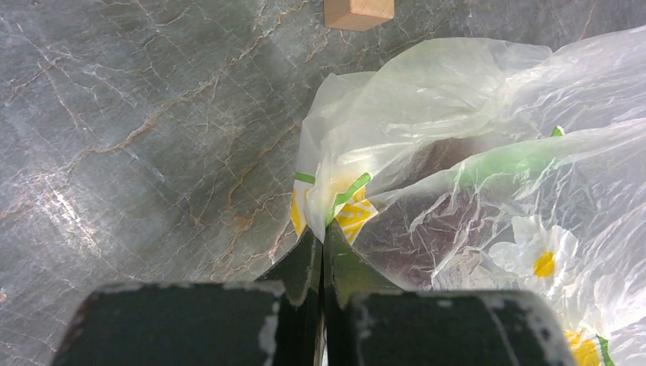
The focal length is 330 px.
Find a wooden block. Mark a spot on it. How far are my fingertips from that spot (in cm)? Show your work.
Where the fingertips would meet: pixel (323, 225), depth: about 14.9 cm
Wooden block: pixel (350, 14), depth: about 17.8 cm
Forward = object depth - fingertip depth = 17.8 - 14.9 = 2.9 cm
Right of the fingertips: about 1.4 cm
Down from the fingertips: about -11.0 cm
Straight-line distance = sqrt(forward^2 + right^2 + down^2) = sqrt(2.9^2 + 1.4^2 + (-11.0)^2) = 11.5 cm
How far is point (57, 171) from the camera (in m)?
0.145
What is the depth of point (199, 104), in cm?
17.1
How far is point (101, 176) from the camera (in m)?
0.154
